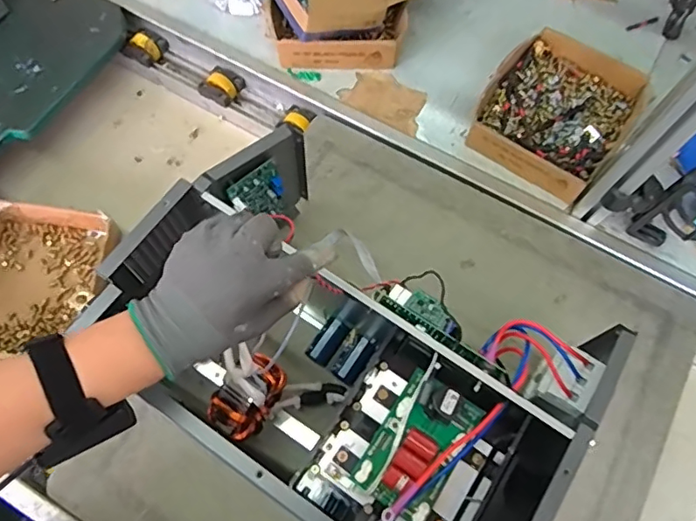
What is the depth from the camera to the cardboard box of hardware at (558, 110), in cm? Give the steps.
Opposite edges: (593, 48), (519, 176)
Real span across the line of sight ≈ 21.6 cm
Span in the image = √((593 - 519)² + (176 - 48)²) = 148 px
Focal length ≈ 540 px
Depth = focal length × real span / span in the image = 540 × 21.6 / 148 = 78.8 cm
